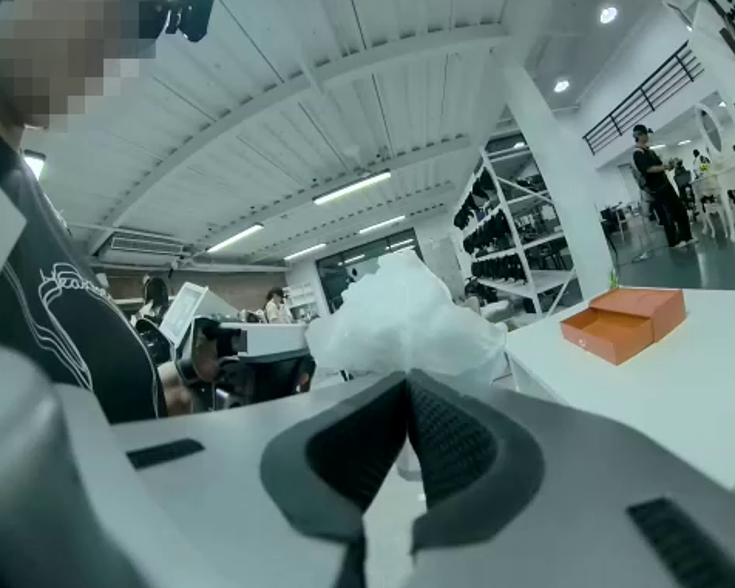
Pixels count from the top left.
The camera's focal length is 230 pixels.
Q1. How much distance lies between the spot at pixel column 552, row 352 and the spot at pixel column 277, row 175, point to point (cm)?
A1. About 336.4 centimetres

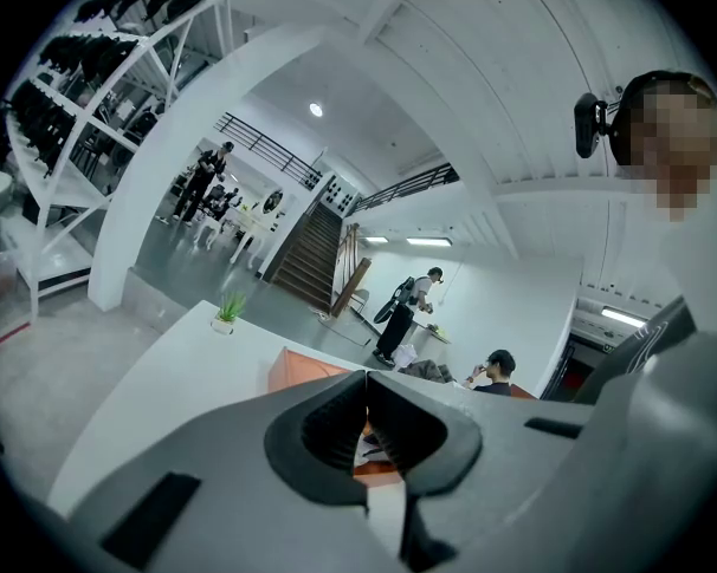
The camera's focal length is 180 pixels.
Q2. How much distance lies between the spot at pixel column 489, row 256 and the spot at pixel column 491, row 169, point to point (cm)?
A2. About 158.1 centimetres

